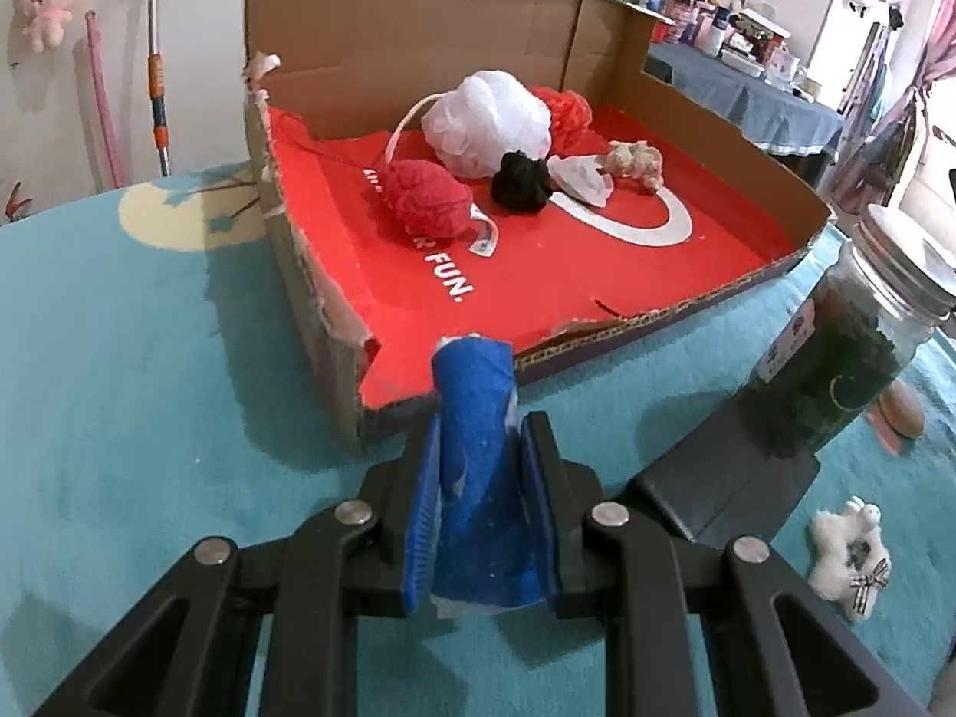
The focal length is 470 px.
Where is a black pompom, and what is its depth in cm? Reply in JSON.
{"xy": [523, 181], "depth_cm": 28.3}
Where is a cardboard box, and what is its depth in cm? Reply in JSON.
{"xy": [369, 39], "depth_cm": 29.9}
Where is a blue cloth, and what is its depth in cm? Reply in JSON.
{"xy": [88, 392], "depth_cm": 15.6}
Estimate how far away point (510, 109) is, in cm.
29.5
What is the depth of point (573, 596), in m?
0.065
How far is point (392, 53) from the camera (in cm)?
31.7
